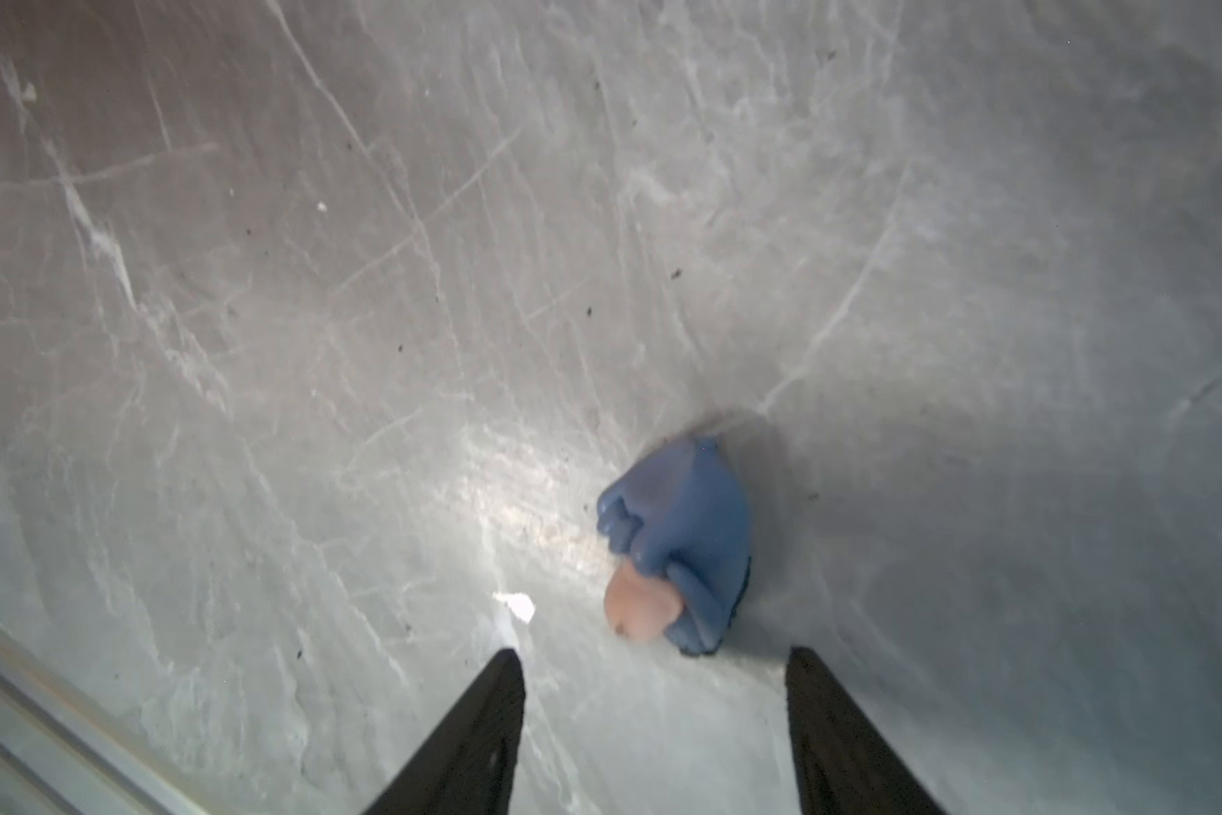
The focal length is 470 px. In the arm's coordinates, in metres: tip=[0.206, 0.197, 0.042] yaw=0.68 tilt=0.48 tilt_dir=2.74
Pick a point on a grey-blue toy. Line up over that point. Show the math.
Grey-blue toy: pixel (671, 509)
Where the gripper would land: (668, 648)
Gap right in the image ≈ 0.002 m
Gap up in the image ≈ 0.031 m
Image right, in the arm's axes = (cos(yaw), sin(yaw)) = (cos(0.68), sin(0.68)) = (0.778, 0.629)
Image up, in the arm's axes = (-sin(yaw), cos(yaw)) = (-0.629, 0.778)
Move = gap right × image right + gap up × image up = 0.002 × (0.778, 0.629) + 0.031 × (-0.629, 0.778) = (-0.018, 0.025) m
New position = tip + move = (0.206, 0.197) + (-0.018, 0.025) = (0.188, 0.222) m
Length of the move = √((-0.018)² + 0.025²) = 0.031 m
Lined up before moving (within 0.02 m)? 0.031 ≥ 0.02, so no
